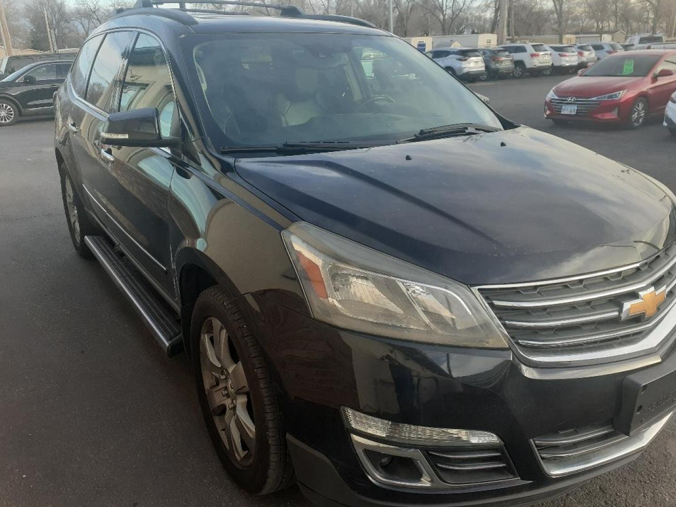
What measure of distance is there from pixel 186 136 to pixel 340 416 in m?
1.50

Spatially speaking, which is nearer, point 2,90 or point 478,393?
point 478,393

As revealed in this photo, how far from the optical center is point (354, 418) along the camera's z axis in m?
1.79

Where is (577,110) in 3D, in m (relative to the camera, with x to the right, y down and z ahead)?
(4.78, -2.85, 12.32)

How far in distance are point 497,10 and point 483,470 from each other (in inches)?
3084

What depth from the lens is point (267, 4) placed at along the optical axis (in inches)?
183

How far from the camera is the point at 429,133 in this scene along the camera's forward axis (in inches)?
119

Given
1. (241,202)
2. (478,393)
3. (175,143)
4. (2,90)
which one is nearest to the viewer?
(478,393)

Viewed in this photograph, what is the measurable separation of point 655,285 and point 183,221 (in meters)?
1.81

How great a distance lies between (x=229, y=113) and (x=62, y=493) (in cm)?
175

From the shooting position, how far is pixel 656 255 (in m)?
2.08

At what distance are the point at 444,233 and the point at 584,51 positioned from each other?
3750cm

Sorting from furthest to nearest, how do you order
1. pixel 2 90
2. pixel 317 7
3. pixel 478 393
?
pixel 317 7
pixel 2 90
pixel 478 393

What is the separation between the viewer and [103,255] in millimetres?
4292

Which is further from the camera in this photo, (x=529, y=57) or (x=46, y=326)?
(x=529, y=57)

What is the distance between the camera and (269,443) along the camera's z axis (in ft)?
6.87

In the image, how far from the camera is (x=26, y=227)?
651cm

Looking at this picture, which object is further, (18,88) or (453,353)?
(18,88)

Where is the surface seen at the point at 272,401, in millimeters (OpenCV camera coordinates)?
(-218, 491, 2052)

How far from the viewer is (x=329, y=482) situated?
1.90m

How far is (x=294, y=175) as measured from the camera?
91.2 inches

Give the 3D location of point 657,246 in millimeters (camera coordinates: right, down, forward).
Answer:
(1093, -24, 2113)

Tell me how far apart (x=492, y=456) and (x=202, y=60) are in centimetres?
220
